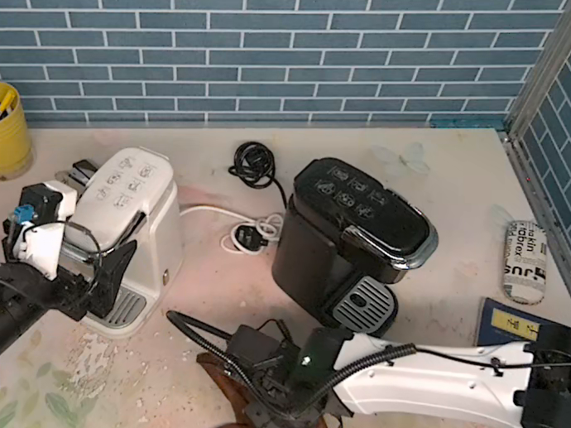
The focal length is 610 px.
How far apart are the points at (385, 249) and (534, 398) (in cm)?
32.3
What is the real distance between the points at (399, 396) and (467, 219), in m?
0.636
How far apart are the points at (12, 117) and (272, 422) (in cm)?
65.2
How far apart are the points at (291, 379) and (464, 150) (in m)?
0.776
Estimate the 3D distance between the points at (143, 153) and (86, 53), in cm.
34.1
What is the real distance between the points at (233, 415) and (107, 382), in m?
0.191
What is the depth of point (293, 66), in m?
1.158
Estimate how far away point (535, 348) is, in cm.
49.1
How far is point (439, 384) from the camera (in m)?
0.517
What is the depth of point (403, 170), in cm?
117.3
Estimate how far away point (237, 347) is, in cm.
67.3
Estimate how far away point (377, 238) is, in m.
0.783
